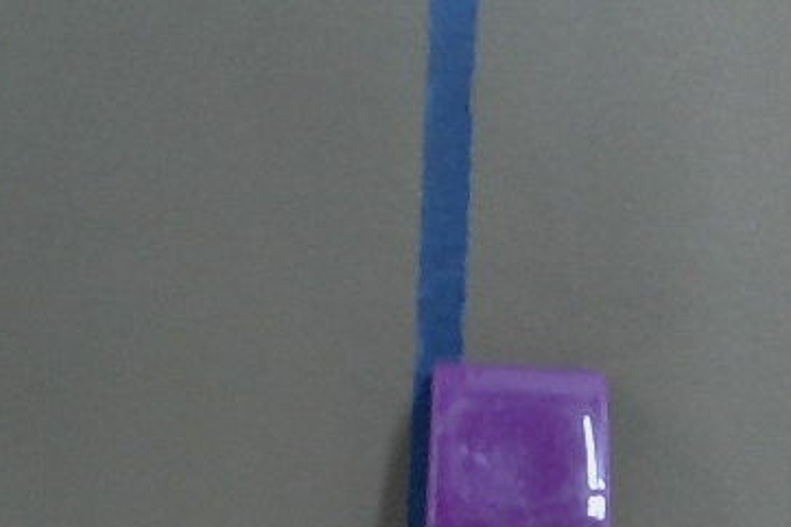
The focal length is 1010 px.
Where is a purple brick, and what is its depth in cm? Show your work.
Position in the image: (521, 436)
Endpoints: (431, 470), (608, 470)
Size in the image = 608 - 431 = 177 px
Physical size: about 3.1 cm
Depth = focal length * physical size / size in the image = 1010 * 3.1 / 177 = 17.7 cm
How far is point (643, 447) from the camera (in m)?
0.202
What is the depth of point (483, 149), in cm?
20.3
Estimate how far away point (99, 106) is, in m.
0.203
